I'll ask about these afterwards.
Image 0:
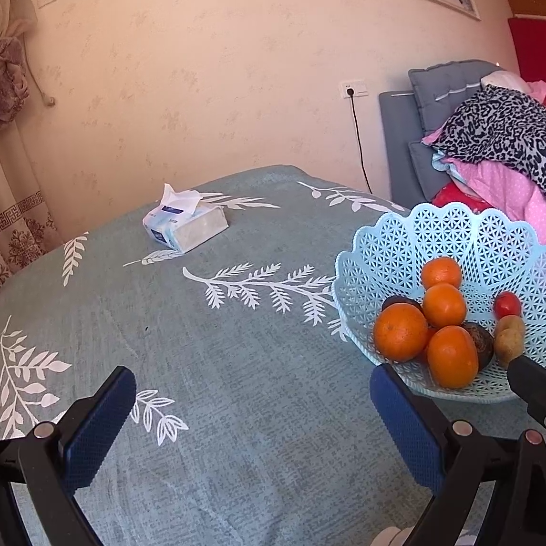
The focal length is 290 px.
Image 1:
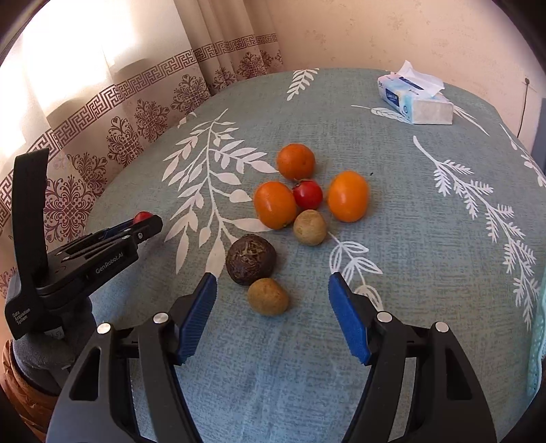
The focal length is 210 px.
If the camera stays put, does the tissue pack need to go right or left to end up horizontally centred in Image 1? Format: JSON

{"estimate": "left"}

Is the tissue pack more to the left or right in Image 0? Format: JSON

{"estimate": "left"}

